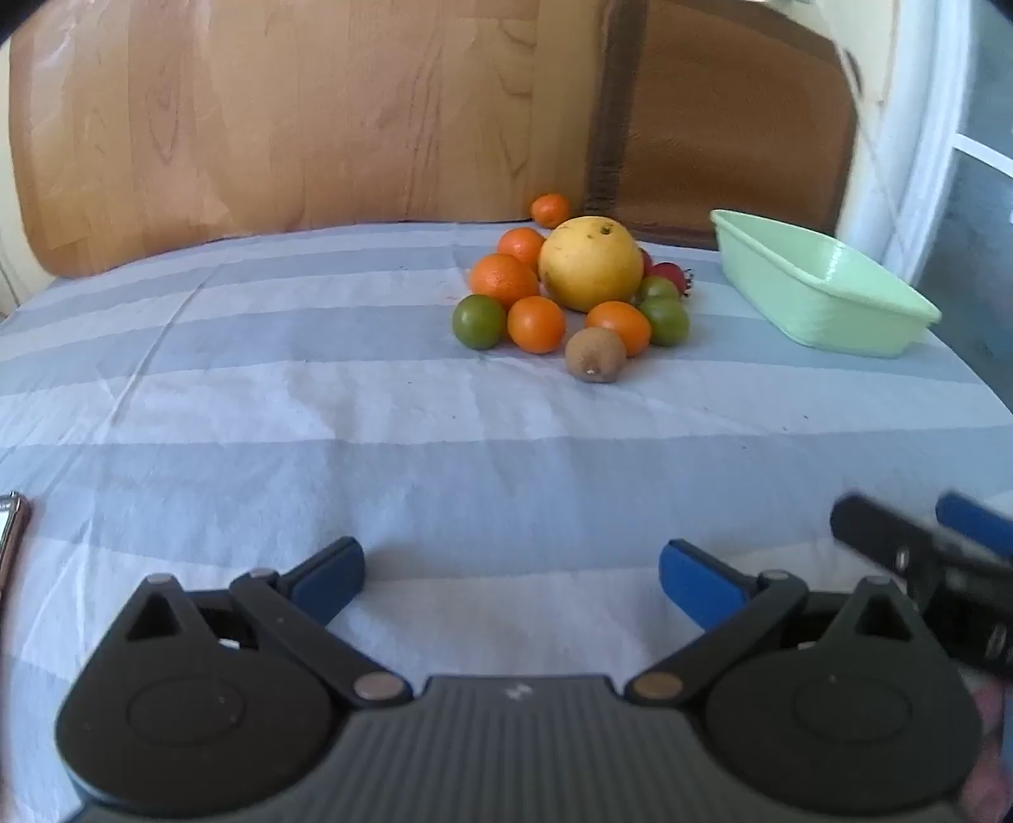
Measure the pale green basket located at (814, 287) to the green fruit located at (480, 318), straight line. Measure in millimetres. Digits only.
203
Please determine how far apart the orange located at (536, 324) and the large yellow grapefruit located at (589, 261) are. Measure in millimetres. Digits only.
55
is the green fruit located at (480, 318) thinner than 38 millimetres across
yes
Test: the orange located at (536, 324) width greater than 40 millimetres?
no
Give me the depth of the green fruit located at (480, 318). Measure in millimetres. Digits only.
230
